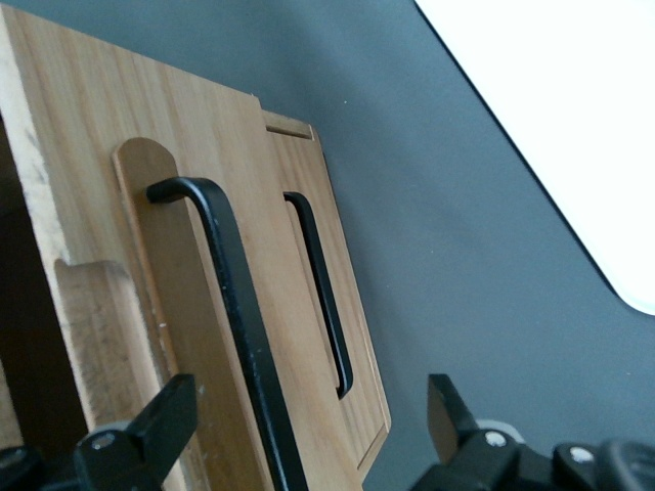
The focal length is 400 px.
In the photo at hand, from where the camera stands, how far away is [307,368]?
272 millimetres

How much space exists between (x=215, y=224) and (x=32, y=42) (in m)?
0.102

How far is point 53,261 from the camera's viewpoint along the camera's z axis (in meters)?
0.147

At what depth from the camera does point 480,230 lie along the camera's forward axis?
0.369 meters

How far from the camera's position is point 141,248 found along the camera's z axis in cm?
17.1

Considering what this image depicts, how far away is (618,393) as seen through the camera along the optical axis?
1.114ft

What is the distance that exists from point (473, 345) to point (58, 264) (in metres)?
0.353

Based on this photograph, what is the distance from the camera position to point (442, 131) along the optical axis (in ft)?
1.212

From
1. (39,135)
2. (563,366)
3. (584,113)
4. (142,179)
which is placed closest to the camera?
(39,135)

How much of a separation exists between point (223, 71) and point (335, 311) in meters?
0.318

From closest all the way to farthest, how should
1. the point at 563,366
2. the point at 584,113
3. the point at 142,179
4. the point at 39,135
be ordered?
1. the point at 39,135
2. the point at 142,179
3. the point at 584,113
4. the point at 563,366

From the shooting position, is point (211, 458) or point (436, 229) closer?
point (211, 458)

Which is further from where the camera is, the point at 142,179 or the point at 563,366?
the point at 563,366

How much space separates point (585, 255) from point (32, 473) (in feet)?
1.246

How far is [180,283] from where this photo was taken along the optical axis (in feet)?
0.586

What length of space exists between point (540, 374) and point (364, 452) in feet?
0.587

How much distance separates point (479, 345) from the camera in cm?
38.5

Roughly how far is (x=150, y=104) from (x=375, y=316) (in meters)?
0.304

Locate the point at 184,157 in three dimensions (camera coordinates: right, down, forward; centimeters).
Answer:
(-8.1, -4.9, 21.7)

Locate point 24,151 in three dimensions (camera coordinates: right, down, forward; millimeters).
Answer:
(-118, -36, 149)

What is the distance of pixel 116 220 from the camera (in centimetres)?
16.8

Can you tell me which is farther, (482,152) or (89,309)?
(482,152)

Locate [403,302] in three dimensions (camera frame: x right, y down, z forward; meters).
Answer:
(0.075, 0.059, 0.411)
